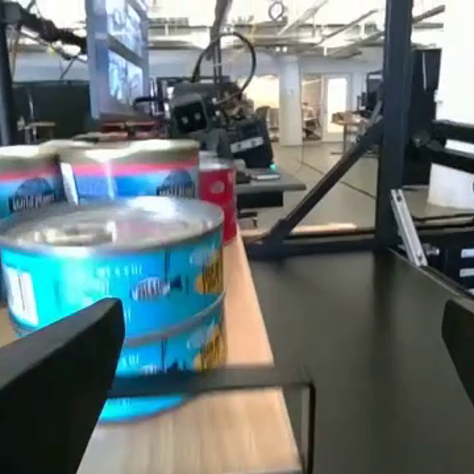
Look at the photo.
1. You're trying to reach the blue-labelled tin located at 128,249. Move left or right?
left
2. Would the blue-labelled tin located at 128,249 remain out ahead of the end effector after it moves 1cm forward? Answer yes or no.
yes
3. Vertical misalignment, gripper frame, to the blue-labelled tin located at 128,249: how much and which way, in cm?
up: 0.6
